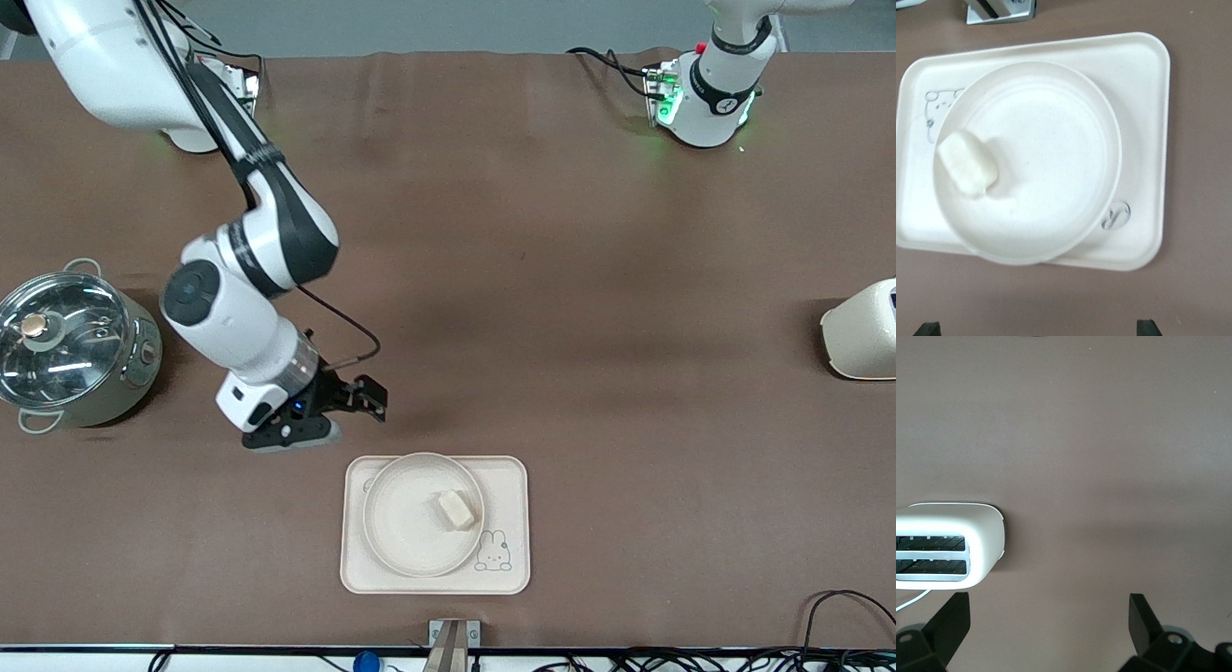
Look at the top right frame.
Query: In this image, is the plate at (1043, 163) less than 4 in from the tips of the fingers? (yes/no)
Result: No
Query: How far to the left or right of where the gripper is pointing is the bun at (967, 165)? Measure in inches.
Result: left by 2.9
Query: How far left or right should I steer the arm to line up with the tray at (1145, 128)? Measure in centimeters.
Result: right by 8.8
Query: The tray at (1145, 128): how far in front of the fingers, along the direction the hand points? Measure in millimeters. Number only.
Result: 149
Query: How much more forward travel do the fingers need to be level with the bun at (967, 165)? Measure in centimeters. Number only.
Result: 15.2
